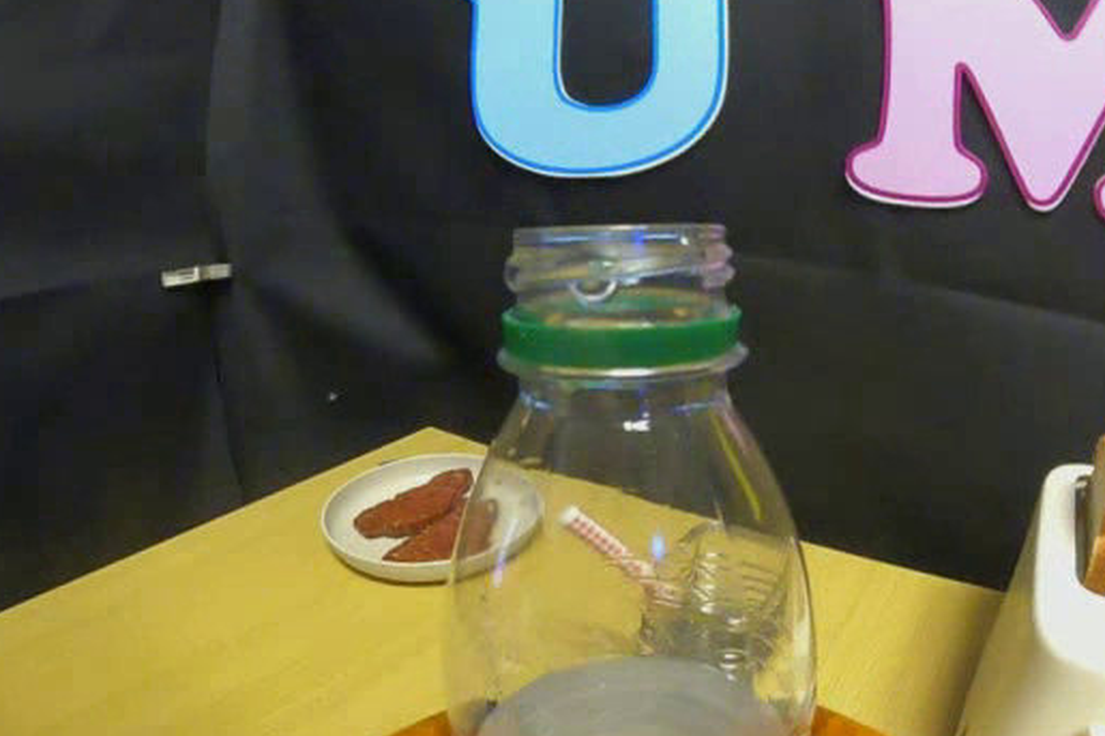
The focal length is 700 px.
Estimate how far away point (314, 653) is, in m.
0.432
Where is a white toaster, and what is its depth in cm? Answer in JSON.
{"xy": [1103, 679], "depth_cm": 20.8}
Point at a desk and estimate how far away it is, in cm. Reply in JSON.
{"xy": [106, 698], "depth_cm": 34.3}
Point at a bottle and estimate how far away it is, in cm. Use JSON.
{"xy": [627, 638], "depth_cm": 9.0}
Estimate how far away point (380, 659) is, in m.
0.433
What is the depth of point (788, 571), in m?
0.100
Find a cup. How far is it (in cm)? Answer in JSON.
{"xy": [730, 604], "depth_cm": 9.3}
